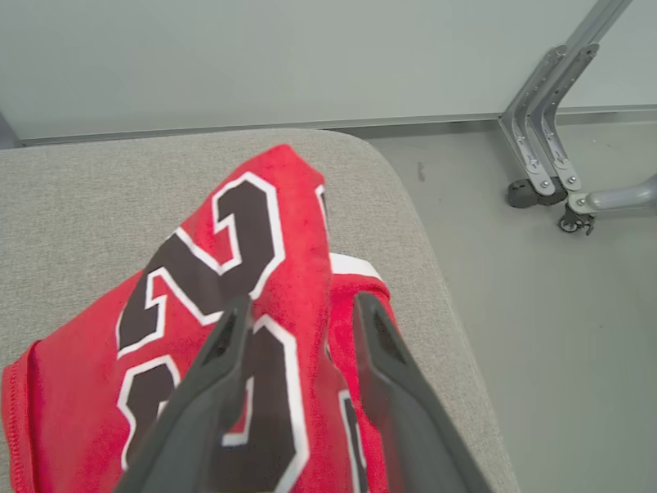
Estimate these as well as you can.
From the camera's point of view, which is nearer: the grey floor at (589, 368) or the spot at (82, 174)?
spot at (82, 174)

Taking 1000 mm as the threshold, is the spot at (596, 0) beyond it from the camera?
No.

the spot at (20, 1) vs the spot at (533, 213), which is further away
spot at (533, 213)

